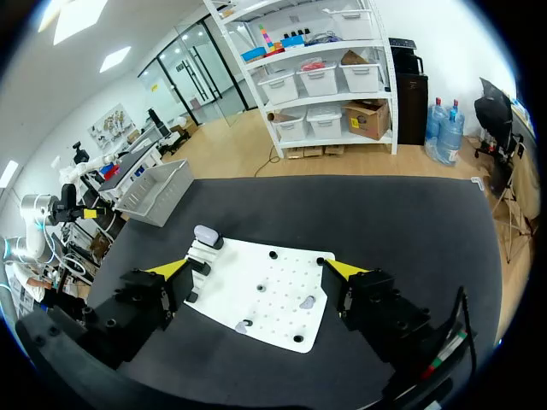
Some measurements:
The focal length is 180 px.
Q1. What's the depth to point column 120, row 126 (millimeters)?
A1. 3051mm

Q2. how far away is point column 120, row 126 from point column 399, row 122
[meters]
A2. 5.120m

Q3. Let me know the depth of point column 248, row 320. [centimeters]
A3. 22.2cm

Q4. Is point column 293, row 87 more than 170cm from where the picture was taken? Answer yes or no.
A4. no

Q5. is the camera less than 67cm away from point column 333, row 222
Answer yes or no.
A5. yes

